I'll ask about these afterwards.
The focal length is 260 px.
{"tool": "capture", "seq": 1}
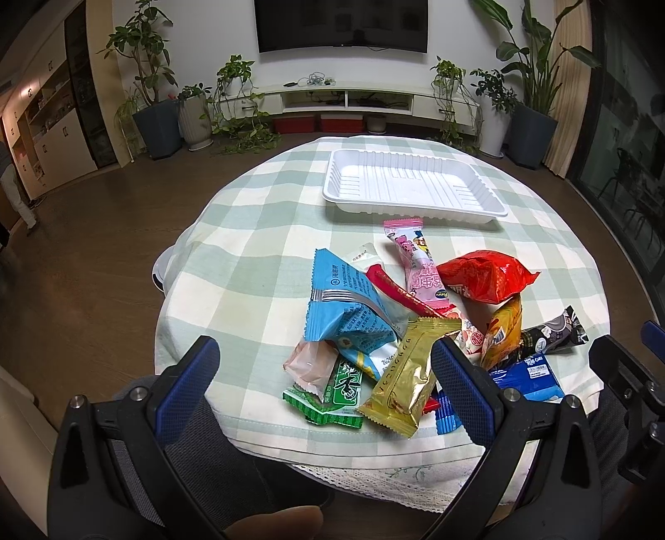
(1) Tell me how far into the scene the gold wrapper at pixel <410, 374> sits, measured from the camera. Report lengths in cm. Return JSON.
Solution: {"estimate_cm": 15.5}
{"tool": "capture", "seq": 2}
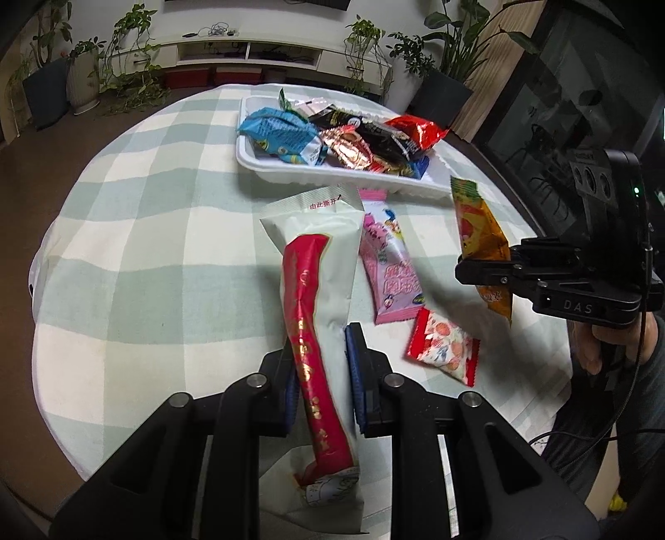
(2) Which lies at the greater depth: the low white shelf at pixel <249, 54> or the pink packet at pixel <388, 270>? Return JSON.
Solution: {"estimate": "low white shelf"}
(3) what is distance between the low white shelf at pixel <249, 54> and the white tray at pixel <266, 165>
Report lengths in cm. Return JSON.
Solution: {"estimate_cm": 181.5}
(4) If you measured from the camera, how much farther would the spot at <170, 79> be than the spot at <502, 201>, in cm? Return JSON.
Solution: {"estimate_cm": 82.6}
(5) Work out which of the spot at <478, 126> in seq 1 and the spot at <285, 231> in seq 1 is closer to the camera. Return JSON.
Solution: {"estimate": "spot at <285, 231> in seq 1"}
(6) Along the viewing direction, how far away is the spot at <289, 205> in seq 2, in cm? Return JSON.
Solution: {"estimate_cm": 13.1}
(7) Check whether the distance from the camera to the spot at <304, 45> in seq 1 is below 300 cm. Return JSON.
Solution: {"estimate": true}
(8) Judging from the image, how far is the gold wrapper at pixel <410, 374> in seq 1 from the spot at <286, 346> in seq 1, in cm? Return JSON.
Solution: {"estimate_cm": 11.5}
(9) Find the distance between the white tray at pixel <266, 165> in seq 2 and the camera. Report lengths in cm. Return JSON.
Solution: {"estimate_cm": 19.4}
